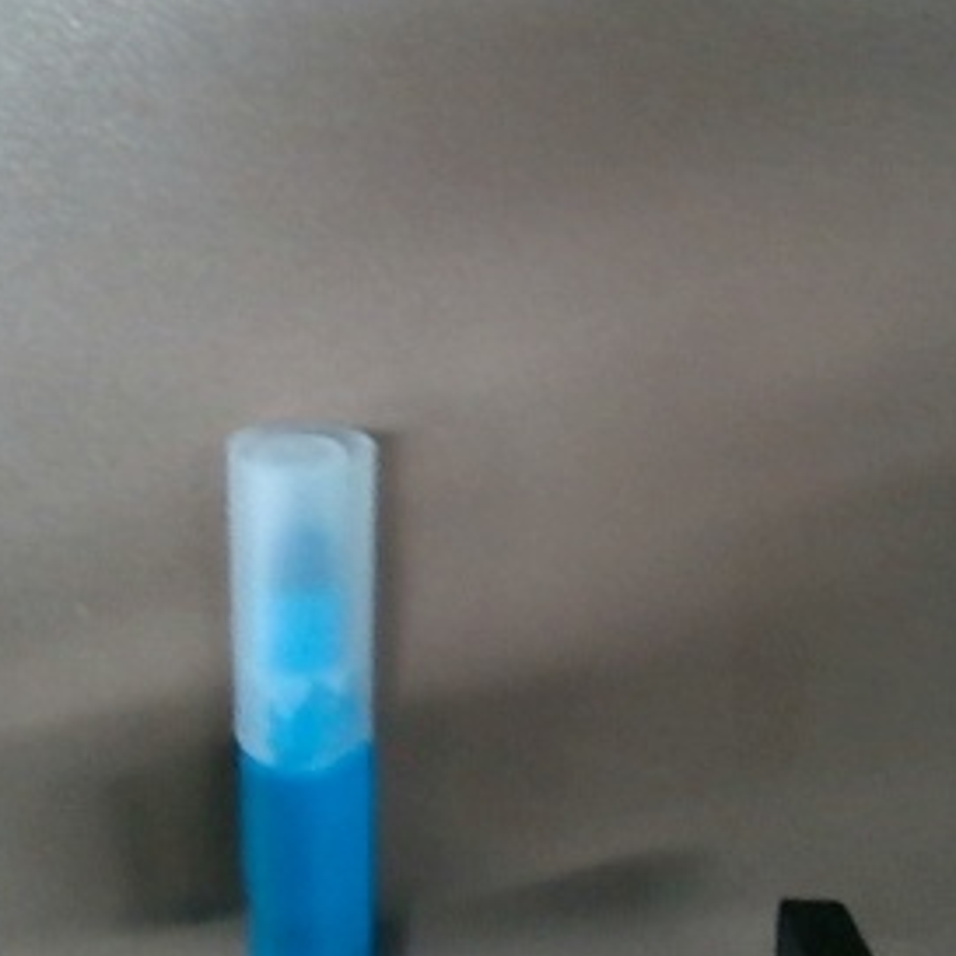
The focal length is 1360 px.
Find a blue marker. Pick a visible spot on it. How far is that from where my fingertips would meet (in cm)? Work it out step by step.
Where the fingertips would meet: pixel (399, 933), depth ≈ 16.4 cm
Blue marker: pixel (306, 485), depth ≈ 14.3 cm
Ahead = object depth − fingertip depth = 14.3 − 16.4 = -2.1 cm
Right of the fingertips ≈ -0.8 cm
Down from the fingertips ≈ -5.5 cm
Distance = √(ahead² + right² + down²) = √((-2.1)² + (-0.8)² + (-5.5)²) = 5.9 cm
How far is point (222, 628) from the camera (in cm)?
15.6
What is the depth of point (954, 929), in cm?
16.4
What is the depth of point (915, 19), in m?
0.132
